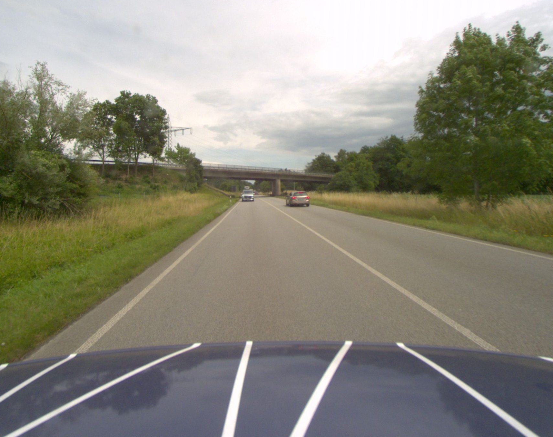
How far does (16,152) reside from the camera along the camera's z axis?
1113cm

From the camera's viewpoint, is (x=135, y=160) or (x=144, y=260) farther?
(x=135, y=160)

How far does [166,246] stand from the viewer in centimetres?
855

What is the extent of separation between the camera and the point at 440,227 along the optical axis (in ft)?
40.3

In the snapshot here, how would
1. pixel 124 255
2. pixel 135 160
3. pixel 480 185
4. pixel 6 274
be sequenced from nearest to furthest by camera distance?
pixel 6 274
pixel 124 255
pixel 480 185
pixel 135 160

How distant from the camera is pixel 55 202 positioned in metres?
11.6

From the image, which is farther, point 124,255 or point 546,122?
point 546,122

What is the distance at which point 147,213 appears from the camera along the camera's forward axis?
806 inches

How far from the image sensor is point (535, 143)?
1311 cm

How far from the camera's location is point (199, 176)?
52.1 m

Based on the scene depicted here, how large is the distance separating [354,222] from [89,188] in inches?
542

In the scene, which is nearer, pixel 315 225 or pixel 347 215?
pixel 315 225

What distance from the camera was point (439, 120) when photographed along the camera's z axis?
15388 millimetres

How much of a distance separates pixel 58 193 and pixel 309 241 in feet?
35.3

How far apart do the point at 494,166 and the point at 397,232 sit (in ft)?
25.9

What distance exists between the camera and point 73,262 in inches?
291

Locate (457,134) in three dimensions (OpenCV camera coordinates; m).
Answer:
(9.12, -4.33, 15.67)

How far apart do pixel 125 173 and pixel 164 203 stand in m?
23.5

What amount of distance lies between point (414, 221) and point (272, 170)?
64.7m

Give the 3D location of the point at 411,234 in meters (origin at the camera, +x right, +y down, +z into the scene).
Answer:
(4.71, 0.52, 11.02)

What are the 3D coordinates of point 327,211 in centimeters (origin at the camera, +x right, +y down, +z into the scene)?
(358, -57, 2197)

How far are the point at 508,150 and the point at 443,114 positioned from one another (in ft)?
10.4

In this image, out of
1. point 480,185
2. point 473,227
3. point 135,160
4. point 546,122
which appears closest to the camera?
point 473,227
